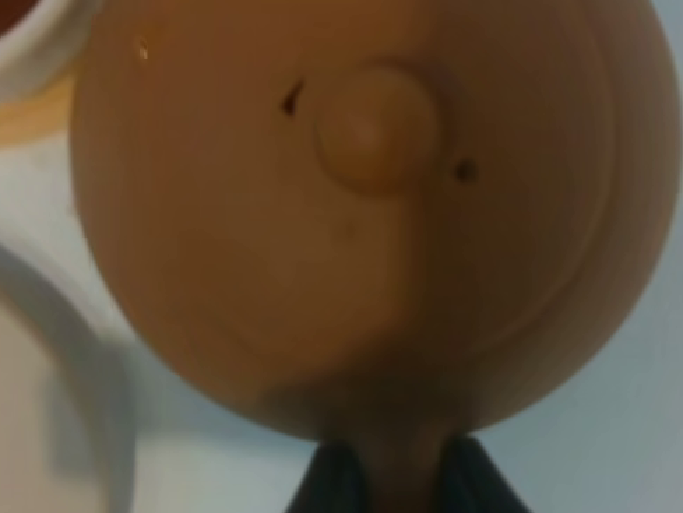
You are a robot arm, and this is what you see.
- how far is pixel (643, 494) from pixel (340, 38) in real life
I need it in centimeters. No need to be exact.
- 13 cm
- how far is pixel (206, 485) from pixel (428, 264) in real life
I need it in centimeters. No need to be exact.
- 8 cm
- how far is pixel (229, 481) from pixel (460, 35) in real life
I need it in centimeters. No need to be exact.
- 10 cm
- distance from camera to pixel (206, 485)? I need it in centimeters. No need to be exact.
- 18 cm
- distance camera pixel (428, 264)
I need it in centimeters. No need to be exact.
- 12 cm
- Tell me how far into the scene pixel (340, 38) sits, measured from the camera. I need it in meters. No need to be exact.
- 0.12 m
